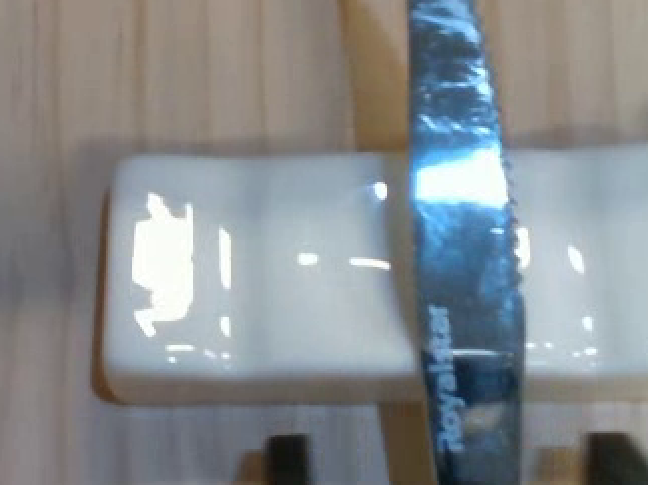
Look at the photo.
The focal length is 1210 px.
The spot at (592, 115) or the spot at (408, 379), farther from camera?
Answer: the spot at (592, 115)
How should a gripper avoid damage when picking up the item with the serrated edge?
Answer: Hold it away from the serrated edge
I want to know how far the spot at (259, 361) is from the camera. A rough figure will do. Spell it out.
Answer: two hundred three millimetres
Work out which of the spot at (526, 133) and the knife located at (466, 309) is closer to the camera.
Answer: the knife located at (466, 309)
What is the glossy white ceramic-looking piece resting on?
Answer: A wood-grain surface
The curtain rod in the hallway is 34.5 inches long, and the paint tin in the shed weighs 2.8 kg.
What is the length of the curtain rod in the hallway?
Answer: The curtain rod in the hallway is 34.5 inches long.
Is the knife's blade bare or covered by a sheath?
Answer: Bare
